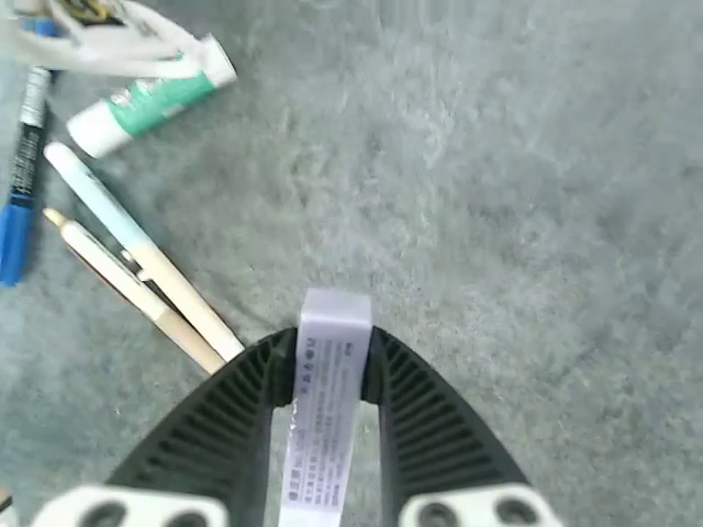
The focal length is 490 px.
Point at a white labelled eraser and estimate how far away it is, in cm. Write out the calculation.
Pixel: (322, 428)
Edge pixels: (292, 406), (355, 413)
Size in the image = sqrt((355 - 292)**2 + (413 - 406)**2) = 63 px
True size ~ 1.6 cm
Depth = focal length * true size / size in the image = 490 * 1.6 / 63 = 12.4 cm
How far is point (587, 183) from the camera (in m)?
0.249
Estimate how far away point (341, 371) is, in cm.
12.0
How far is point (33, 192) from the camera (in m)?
0.259
